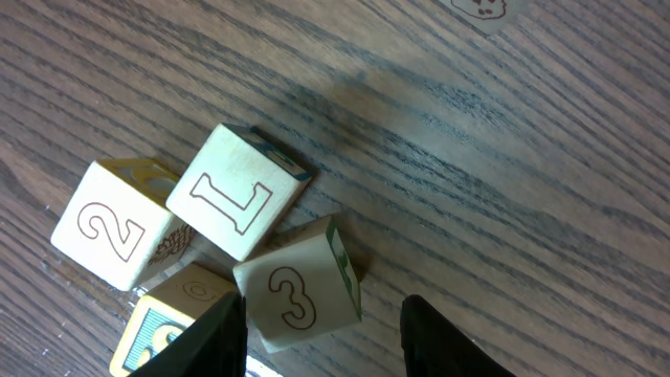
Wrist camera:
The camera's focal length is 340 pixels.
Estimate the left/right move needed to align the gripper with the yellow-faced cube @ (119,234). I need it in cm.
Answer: left 6.4cm
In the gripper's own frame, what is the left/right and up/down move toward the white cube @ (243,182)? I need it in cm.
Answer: left 2.5cm; up 3.2cm
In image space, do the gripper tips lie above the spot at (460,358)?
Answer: yes
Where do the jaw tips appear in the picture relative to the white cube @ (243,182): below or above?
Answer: below
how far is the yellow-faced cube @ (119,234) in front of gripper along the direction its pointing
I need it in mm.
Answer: 14mm
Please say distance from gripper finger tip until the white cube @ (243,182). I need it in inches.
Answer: 1.7in
